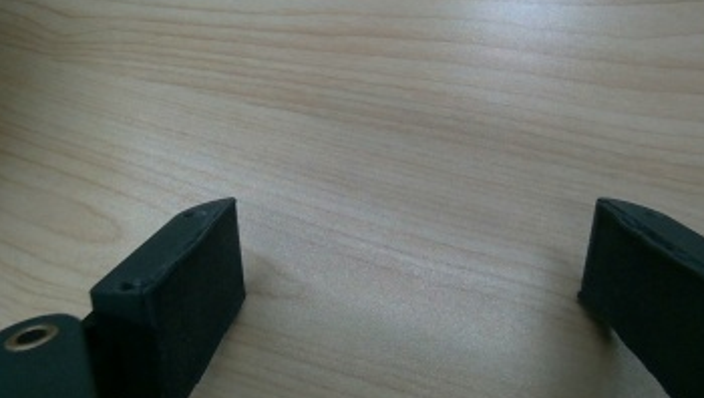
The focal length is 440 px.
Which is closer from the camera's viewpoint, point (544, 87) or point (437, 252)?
point (437, 252)

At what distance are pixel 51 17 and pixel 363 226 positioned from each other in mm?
135

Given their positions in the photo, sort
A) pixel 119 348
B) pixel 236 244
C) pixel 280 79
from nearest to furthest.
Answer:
pixel 119 348 < pixel 236 244 < pixel 280 79

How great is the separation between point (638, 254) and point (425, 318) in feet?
0.155

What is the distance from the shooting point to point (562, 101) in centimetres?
12.9

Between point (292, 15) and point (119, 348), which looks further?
point (292, 15)

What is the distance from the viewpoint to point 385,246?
0.110 metres

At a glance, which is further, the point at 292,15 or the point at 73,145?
the point at 292,15

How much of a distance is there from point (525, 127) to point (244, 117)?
0.083m

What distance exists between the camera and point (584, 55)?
137mm

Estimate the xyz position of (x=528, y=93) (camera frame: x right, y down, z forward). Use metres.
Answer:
(0.054, -0.033, 0.131)

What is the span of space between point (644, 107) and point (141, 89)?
0.505ft

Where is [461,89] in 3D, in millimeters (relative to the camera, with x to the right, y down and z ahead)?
(34, -34, 133)

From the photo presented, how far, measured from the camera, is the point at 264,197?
0.118 m

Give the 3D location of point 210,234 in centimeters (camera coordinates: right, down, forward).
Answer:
(-2.5, 0.6, 7.9)

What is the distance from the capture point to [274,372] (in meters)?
0.098

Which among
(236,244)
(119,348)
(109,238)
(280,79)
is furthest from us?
(280,79)

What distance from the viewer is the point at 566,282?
0.103 metres

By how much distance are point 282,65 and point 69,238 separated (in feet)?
0.253

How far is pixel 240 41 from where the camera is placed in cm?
14.6

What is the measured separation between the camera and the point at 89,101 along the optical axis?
13.7 centimetres

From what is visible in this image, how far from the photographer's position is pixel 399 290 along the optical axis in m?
0.105
